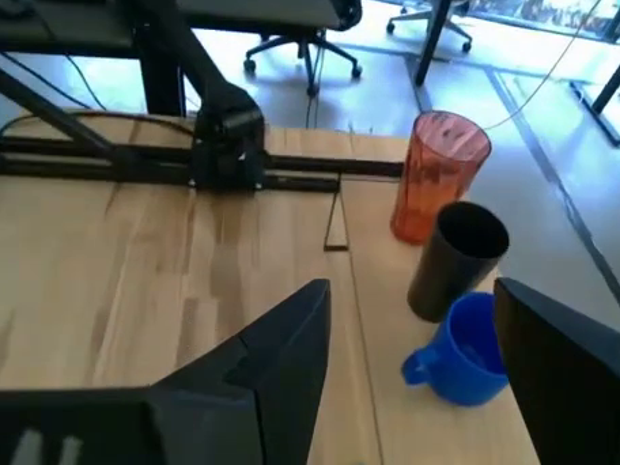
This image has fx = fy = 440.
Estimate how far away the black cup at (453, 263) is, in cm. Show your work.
True size ≈ 6.3 cm
Endpoints: (426, 244), (479, 281)
Size in pixels = √((479 - 426)² + (281 - 244)²) = 65 px
Distance from the camera = focal length · true size / size in pixels = 440 · 6.3 / 65 = 42.6 cm
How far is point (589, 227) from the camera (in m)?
2.449
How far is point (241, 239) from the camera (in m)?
0.700
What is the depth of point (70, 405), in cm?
3.5
